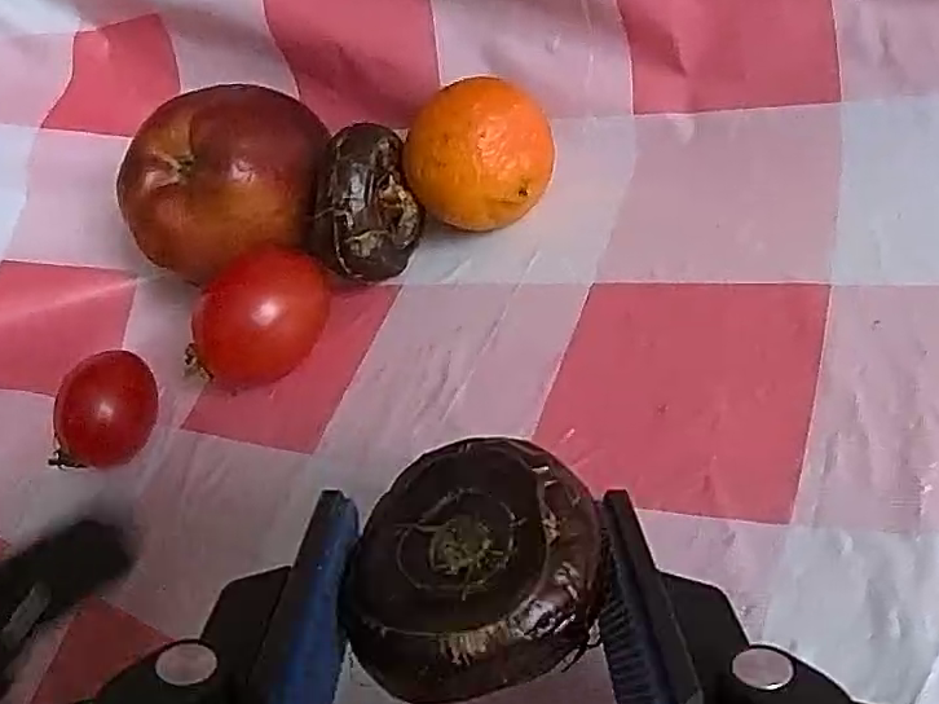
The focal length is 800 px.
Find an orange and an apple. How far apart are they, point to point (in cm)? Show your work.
Orange: pixel (477, 159), depth ≈ 19.6 cm
Apple: pixel (219, 171), depth ≈ 20.8 cm
Difference in the image plane ≈ 7.1 cm
Depth difference = 20.8 - 19.6 = 1.2 cm
Distance = √(difference in the image plane² + depth difference²) = √(7.1² + 1.2²) = 7.2 cm
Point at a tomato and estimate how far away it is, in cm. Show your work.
Position in the image: (261, 311)
Edge pixels: (226, 384), (293, 249)
Apparent size = √((293 - 226)² + (384 - 249)²) = 151 px
Real size ≈ 4.1 cm
Depth = focal length · real size / apparent size = 800 · 4.1 / 151 = 21.7 cm
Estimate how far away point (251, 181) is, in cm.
20.9
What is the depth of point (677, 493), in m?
0.14
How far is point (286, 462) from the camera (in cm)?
19.3
